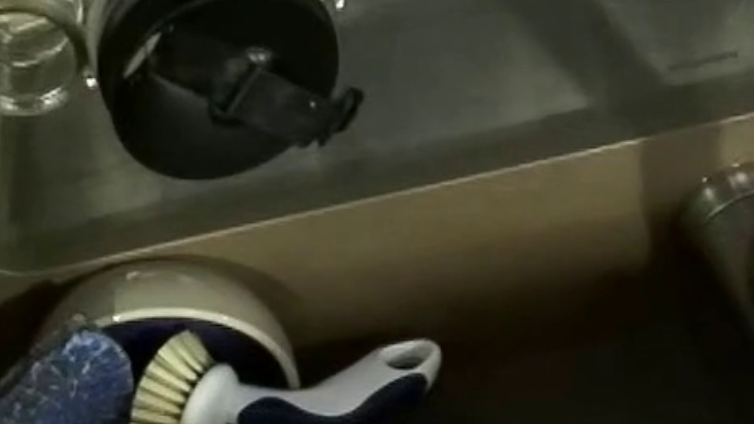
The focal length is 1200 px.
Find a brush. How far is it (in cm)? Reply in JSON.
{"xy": [196, 400], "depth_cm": 55.0}
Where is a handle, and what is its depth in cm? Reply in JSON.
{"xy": [312, 416], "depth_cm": 56.0}
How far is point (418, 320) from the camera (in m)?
0.610
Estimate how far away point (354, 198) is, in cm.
54.9
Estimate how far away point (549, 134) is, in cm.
55.4
